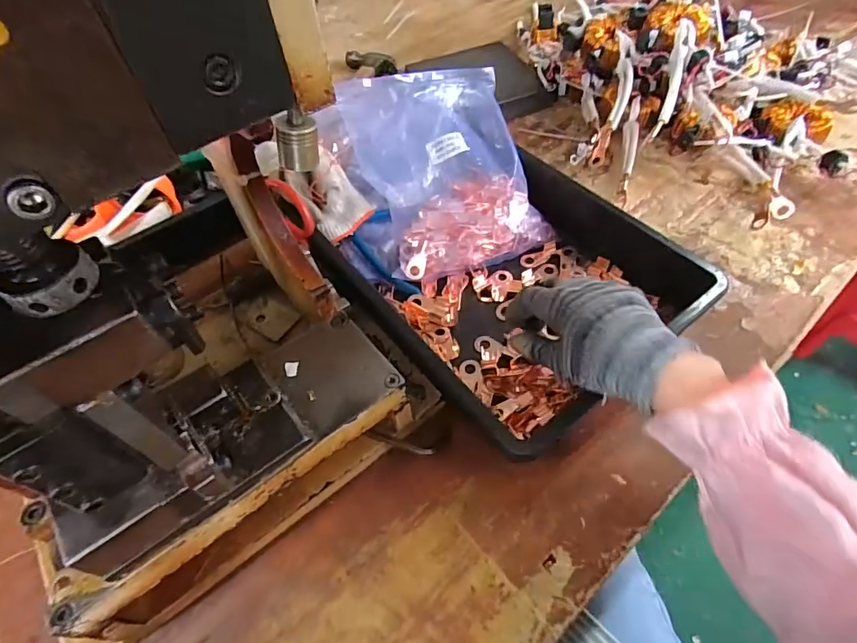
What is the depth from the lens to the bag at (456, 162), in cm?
52.7
